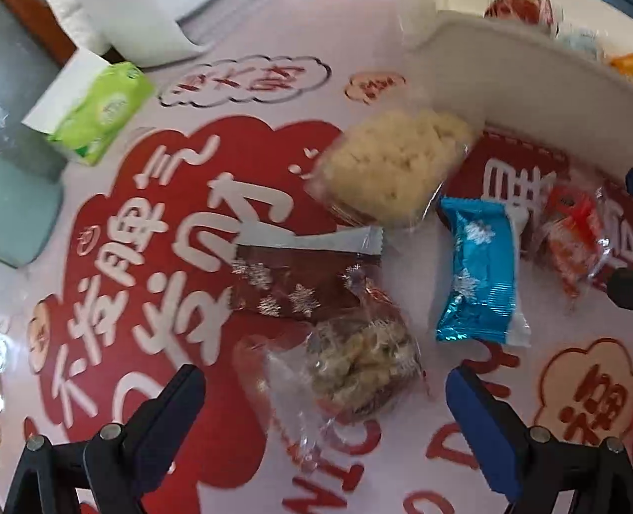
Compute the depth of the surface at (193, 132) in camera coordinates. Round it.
That's 25 centimeters.
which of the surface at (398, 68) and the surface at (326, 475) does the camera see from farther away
The surface at (398, 68) is further away.
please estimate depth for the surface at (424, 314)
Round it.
That's 15 centimeters.
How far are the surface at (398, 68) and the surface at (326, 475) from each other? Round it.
Estimated: 30 centimeters.
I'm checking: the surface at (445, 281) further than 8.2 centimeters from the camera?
Yes.
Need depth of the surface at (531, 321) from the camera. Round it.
Depth: 13 centimeters.
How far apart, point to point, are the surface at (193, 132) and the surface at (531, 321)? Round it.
My estimate is 30 centimeters.
